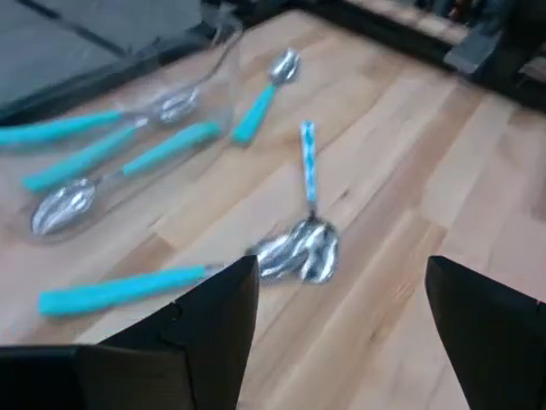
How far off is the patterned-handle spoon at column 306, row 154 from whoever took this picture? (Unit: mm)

386 mm

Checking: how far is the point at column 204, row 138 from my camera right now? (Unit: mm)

393 mm

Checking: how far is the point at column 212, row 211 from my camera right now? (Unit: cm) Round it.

34 cm

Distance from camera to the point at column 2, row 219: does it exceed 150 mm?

Yes

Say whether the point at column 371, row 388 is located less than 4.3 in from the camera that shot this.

No

